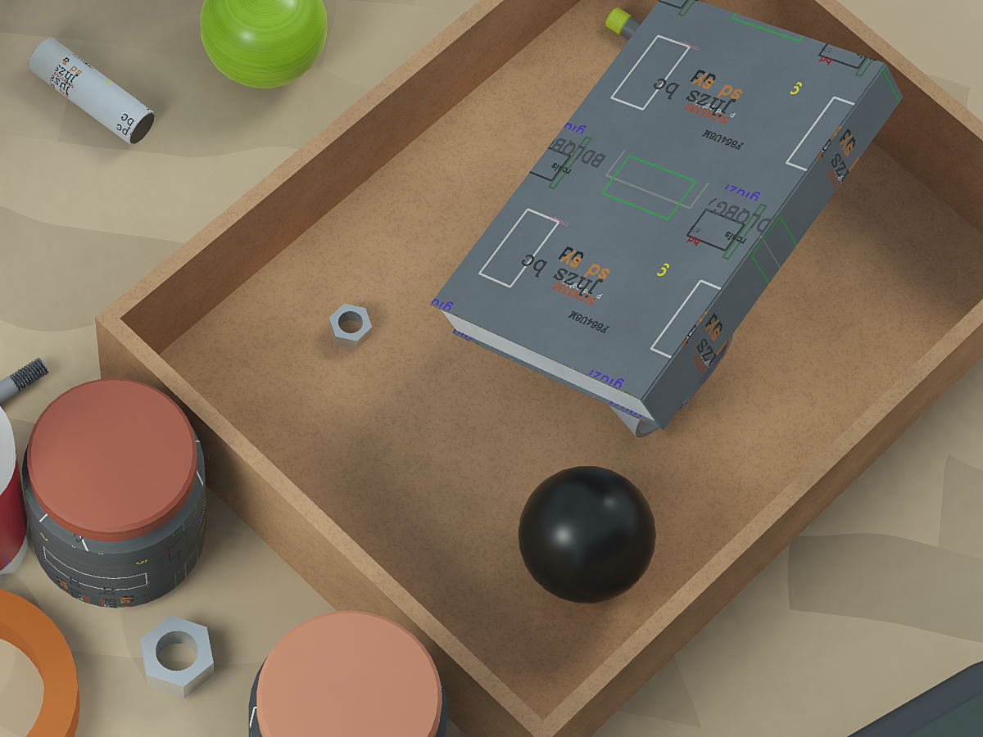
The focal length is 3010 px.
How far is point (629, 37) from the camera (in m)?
1.614
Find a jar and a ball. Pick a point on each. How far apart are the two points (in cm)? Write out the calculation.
Jar: pixel (115, 493), depth: about 138.6 cm
Ball: pixel (586, 535), depth: about 142.5 cm
Offset in the image plane: about 21.9 cm
Depth offset = 142.5 - 138.6 = 3.9 cm
Distance = sqrt(offset in the image plane^2 + depth offset^2) = sqrt(21.9^2 + 3.9^2) = 22.2 cm
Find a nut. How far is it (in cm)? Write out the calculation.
Position in the image: (353, 315)
Opposite edges: (329, 322), (371, 331)
Size in the image = sqrt((371 - 329)^2 + (331 - 322)^2) = 43 px
Real size: about 2.2 cm
Depth = focal length * real size / size in the image = 3010 * 2.2 / 43 = 154.0 cm
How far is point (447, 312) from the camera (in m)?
1.462
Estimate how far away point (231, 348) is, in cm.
152.4
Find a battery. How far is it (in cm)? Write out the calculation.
Position in the image: (91, 91)
Opposite edges: (35, 49), (147, 132)
Size in the image = sqrt((147 - 35)^2 + (132 - 49)^2) = 139 px
Real size: about 7.3 cm
Depth = focal length * real size / size in the image = 3010 * 7.3 / 139 = 158.1 cm
